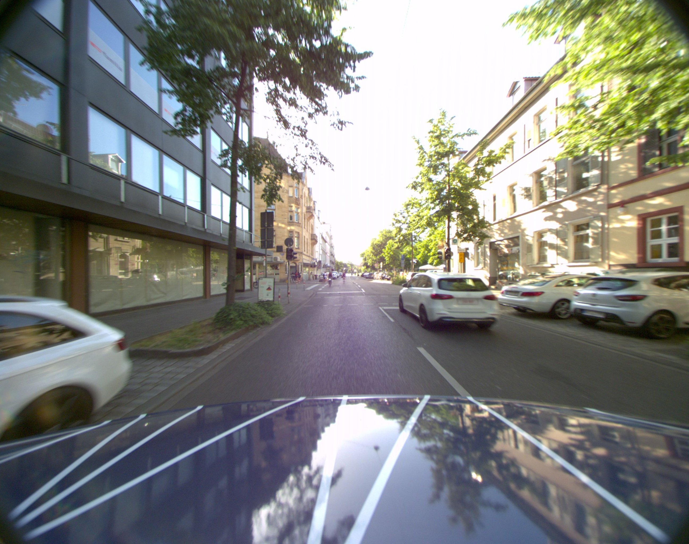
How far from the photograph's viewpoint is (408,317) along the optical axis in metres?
8.24

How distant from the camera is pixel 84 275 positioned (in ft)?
22.1

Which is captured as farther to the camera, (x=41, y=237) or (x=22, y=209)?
(x=41, y=237)

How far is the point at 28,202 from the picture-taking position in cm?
455

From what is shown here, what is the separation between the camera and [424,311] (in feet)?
20.8

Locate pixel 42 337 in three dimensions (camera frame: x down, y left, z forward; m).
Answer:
(0.53, 2.59, 2.07)

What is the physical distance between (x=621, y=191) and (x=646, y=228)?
79.5 inches

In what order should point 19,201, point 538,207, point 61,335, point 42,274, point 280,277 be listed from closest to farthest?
point 61,335, point 19,201, point 42,274, point 538,207, point 280,277

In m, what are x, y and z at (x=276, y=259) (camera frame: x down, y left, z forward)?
(-2.15, 9.98, 35.01)

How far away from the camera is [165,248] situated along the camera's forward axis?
986 centimetres

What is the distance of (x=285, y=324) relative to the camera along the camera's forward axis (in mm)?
8005

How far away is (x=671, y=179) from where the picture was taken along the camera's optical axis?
9319 millimetres

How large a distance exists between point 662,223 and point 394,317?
1165 cm

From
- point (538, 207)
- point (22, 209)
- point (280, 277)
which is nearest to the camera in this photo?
point (22, 209)

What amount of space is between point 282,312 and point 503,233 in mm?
18571

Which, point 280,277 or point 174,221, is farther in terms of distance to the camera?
point 280,277

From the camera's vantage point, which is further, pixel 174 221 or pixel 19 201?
pixel 174 221

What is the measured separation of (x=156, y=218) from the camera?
921 centimetres

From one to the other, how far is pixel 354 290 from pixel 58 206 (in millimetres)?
17027

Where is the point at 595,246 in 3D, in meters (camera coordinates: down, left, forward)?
(-1.40, -12.53, 12.17)

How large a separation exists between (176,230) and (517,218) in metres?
20.9

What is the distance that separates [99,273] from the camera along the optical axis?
7.20 m

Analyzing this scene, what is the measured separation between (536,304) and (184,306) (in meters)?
13.3
